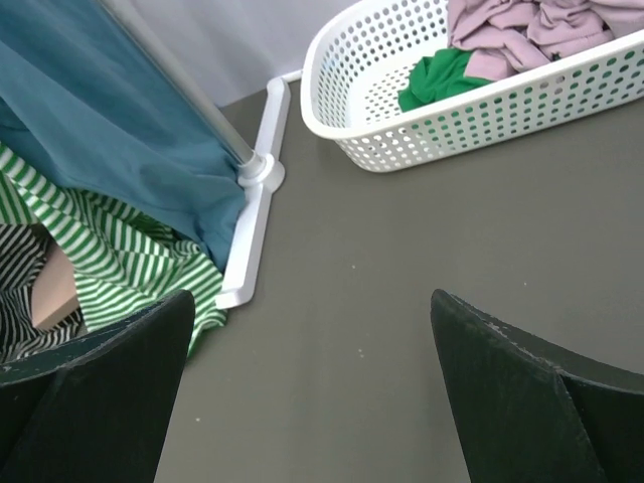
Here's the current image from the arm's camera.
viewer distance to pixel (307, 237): 42.4 centimeters
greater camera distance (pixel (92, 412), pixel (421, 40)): Pixel (421, 40)
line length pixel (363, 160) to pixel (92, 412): 35.8 centimeters
